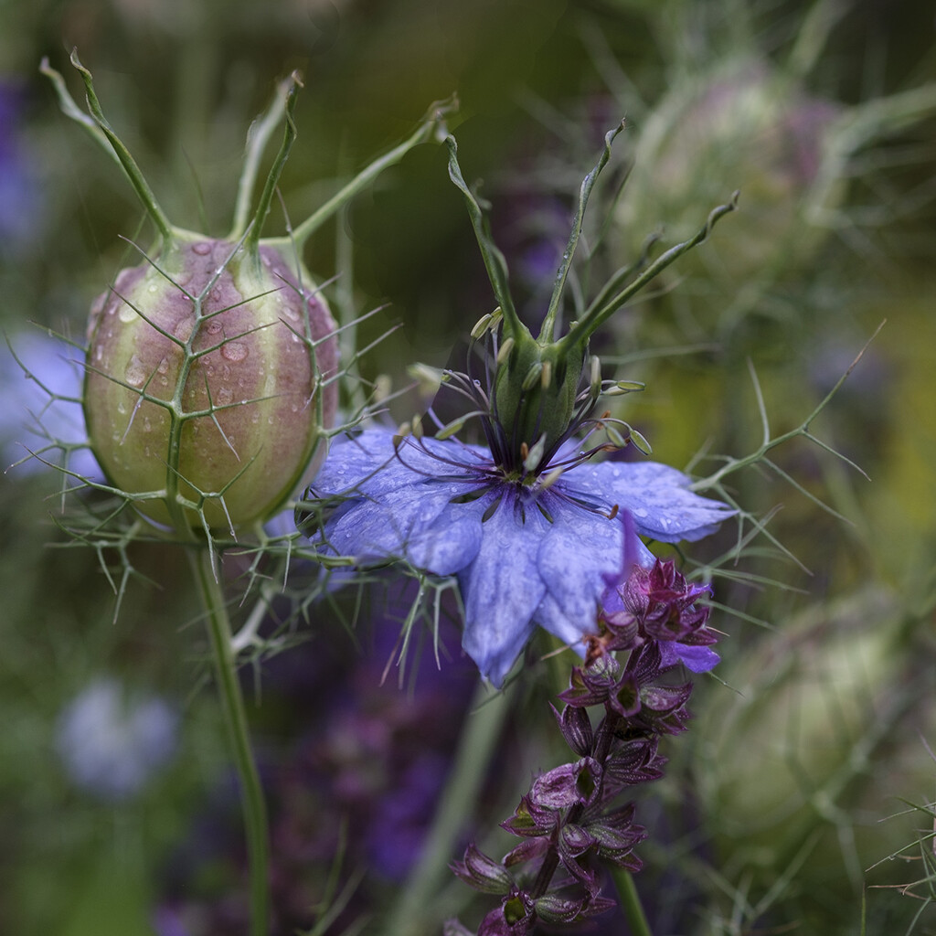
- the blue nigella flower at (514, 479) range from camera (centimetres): 14.5
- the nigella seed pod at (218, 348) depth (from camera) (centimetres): 13.9
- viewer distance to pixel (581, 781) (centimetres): 13.0
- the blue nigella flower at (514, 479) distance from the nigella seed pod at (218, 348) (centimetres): 3.2
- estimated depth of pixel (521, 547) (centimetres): 13.5
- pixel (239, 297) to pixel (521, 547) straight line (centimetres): 3.7
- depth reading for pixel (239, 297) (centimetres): 14.1
